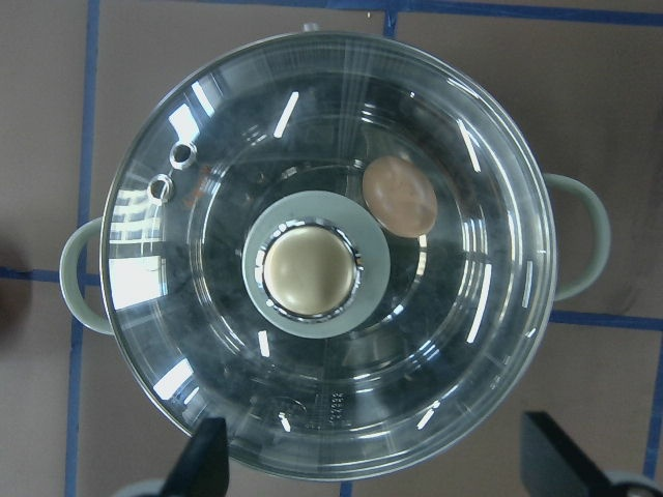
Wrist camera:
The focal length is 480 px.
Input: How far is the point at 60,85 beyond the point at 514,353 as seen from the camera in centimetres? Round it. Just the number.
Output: 13
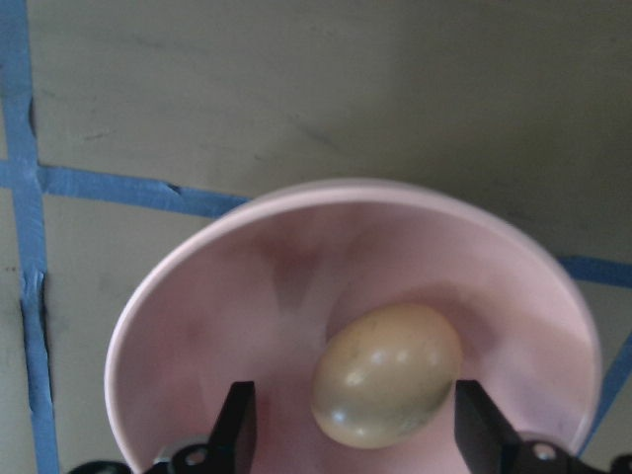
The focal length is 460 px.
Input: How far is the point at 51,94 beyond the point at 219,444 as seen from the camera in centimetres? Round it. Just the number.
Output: 3
